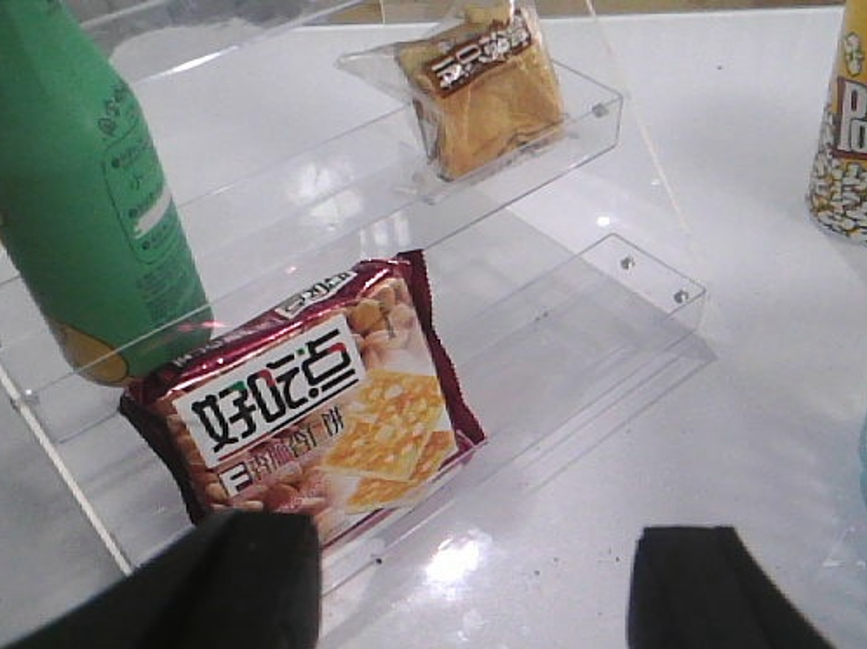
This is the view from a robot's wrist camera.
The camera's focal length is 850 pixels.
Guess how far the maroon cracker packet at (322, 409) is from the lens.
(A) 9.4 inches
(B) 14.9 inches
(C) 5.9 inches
(B)
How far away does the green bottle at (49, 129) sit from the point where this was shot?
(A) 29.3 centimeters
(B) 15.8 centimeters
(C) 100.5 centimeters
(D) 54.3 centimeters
(A)
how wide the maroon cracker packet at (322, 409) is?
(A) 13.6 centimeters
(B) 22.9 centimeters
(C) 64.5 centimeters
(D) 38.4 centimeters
(A)
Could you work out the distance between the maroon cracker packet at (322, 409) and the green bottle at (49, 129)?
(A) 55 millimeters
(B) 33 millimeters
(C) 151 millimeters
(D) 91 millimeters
(C)
